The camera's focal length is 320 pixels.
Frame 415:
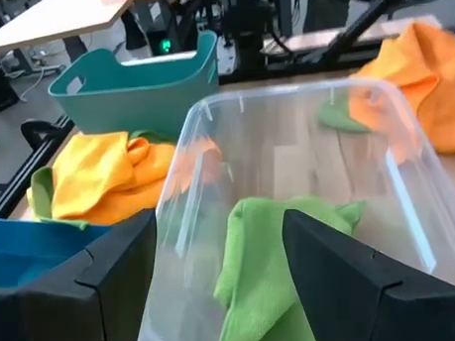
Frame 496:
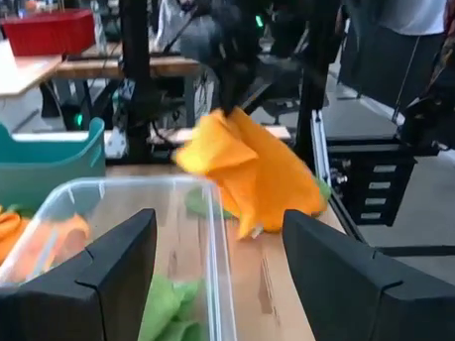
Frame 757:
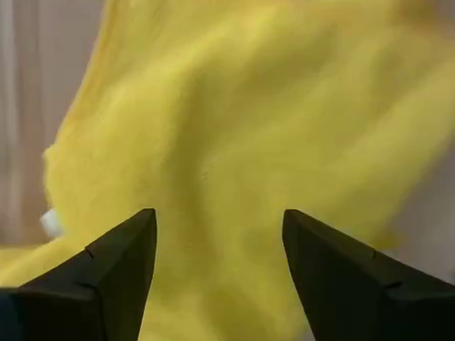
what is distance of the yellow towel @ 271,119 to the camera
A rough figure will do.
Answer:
Roughly 153 mm.
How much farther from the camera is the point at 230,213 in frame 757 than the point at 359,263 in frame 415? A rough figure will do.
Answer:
88 mm.
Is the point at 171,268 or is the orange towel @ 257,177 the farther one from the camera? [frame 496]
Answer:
The orange towel @ 257,177.
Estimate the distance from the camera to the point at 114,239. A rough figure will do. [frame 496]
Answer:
Roughly 77 mm.
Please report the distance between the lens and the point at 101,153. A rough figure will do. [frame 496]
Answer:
Roughly 578 mm.
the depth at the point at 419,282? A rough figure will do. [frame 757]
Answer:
Roughly 65 mm.
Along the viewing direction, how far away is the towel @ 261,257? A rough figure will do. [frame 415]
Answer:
Roughly 266 mm.
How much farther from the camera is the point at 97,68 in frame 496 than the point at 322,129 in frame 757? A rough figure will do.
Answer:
1490 mm.
